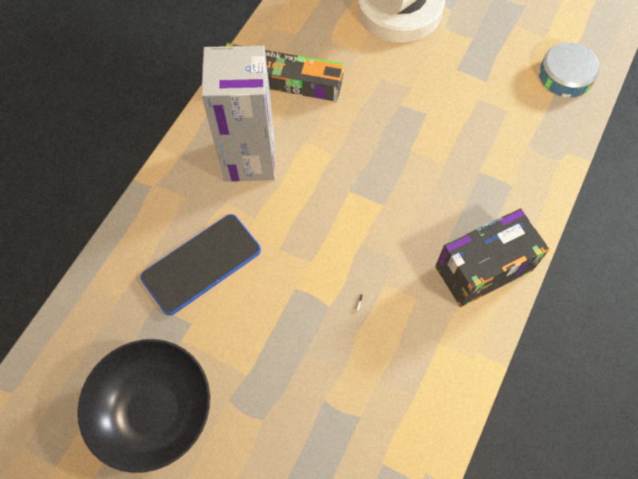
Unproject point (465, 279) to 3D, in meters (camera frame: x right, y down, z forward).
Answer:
(0.182, 0.049, 0.837)

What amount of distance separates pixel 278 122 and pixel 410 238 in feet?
0.886

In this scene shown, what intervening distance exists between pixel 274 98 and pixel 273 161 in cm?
12.8

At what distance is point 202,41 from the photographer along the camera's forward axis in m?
1.872

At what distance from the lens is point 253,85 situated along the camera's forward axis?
2.611 ft

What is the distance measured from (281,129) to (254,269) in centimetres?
22.9

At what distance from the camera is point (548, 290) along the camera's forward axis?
156.9 centimetres

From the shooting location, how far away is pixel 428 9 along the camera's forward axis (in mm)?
1067

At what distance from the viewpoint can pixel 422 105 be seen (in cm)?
103.3

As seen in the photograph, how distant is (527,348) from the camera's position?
4.963 feet

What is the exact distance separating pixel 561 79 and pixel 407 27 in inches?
9.73

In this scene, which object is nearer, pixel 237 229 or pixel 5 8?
pixel 237 229

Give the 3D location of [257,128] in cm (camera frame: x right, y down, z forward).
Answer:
(-7.8, -14.1, 85.6)

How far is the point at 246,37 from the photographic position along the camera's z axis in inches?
42.86

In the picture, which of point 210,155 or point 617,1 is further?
point 617,1

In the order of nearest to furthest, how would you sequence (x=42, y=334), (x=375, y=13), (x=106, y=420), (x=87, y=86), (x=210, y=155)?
(x=106, y=420) < (x=42, y=334) < (x=210, y=155) < (x=375, y=13) < (x=87, y=86)

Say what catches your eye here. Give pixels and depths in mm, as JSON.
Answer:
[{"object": "box", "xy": [490, 257], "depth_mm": 847}, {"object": "phone", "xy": [200, 264], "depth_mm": 916}]

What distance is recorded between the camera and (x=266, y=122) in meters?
0.844
